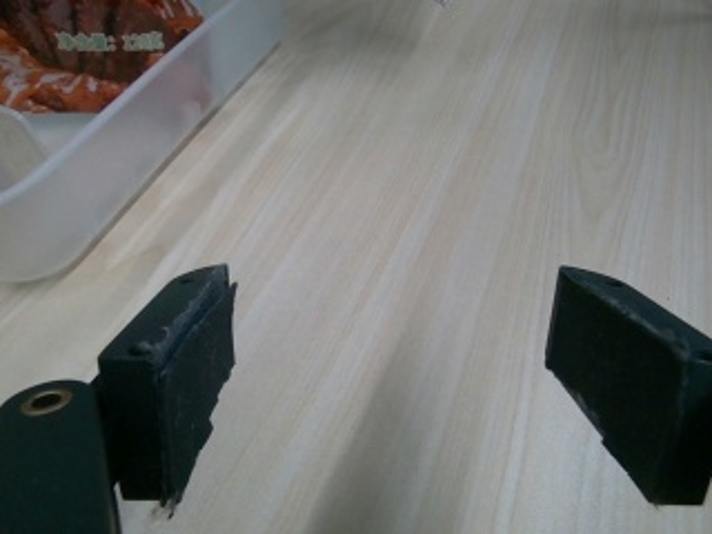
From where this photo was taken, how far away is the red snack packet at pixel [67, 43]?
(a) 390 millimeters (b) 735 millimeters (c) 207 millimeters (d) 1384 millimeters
(c) 207 millimeters
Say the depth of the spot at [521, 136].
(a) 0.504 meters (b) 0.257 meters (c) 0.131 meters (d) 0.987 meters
(b) 0.257 meters
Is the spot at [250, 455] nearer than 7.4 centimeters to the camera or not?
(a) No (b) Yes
(a) No
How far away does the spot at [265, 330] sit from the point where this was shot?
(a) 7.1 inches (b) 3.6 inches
(a) 7.1 inches
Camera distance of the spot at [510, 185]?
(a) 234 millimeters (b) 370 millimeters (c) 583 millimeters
(a) 234 millimeters
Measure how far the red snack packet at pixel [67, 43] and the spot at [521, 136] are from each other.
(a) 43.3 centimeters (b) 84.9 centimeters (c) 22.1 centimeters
(c) 22.1 centimeters
